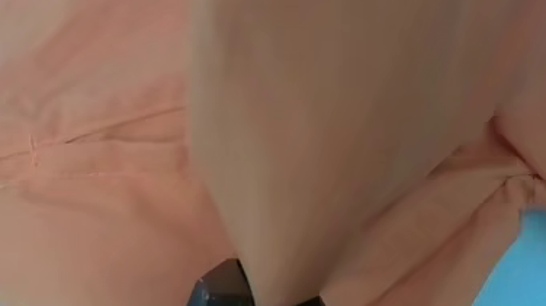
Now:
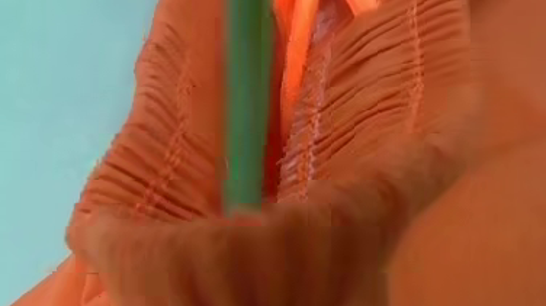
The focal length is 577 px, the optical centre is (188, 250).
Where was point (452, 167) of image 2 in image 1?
moved
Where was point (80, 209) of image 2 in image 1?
moved
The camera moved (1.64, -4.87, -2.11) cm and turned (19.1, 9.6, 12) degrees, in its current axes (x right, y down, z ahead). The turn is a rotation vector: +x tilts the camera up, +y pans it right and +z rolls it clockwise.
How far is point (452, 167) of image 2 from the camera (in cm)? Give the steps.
In image 1: it moved, so can't triangulate
Depth by eye ≈ 7.3 cm
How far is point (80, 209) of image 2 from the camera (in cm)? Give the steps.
In image 1: it moved, so can't triangulate
Depth by eye ≈ 7.5 cm
